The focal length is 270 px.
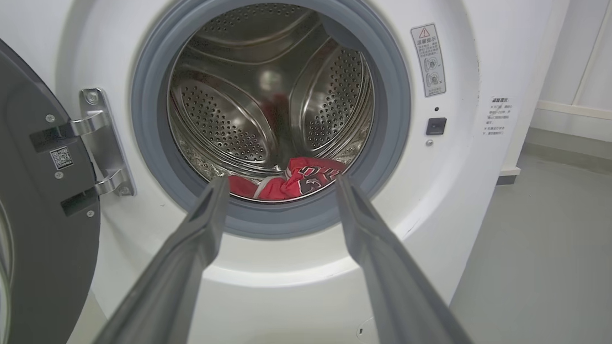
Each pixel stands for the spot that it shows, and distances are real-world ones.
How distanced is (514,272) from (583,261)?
22.5 centimetres

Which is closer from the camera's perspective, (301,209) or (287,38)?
(301,209)

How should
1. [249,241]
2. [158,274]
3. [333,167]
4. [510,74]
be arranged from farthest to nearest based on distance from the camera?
[333,167]
[249,241]
[510,74]
[158,274]

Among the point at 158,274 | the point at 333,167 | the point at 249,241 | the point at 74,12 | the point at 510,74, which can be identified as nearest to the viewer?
the point at 158,274

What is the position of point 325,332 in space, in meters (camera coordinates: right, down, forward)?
(0.036, 0.301, 0.514)

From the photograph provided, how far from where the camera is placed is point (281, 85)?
69.0 centimetres

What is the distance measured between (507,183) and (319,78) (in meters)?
0.974

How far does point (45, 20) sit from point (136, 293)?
1.089 feet

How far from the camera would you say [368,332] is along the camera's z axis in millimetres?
529

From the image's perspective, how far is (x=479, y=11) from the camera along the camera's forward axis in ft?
0.924

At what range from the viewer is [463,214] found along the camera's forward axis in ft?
1.340

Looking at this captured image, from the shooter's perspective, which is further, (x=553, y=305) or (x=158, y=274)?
(x=553, y=305)

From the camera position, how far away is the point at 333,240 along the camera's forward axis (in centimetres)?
43.3

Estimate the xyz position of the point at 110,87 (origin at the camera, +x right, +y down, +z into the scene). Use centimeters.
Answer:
(-22.3, -9.6, 29.0)

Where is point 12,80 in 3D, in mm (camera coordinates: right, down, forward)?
(-255, -80, 207)

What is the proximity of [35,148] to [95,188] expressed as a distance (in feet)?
0.255

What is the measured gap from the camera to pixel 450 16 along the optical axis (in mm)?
293

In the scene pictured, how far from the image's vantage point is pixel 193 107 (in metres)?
0.675

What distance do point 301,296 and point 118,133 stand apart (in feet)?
1.204

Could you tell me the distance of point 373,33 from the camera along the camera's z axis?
0.295 m

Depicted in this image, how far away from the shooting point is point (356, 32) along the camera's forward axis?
0.964 feet

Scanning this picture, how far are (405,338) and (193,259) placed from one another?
56 mm
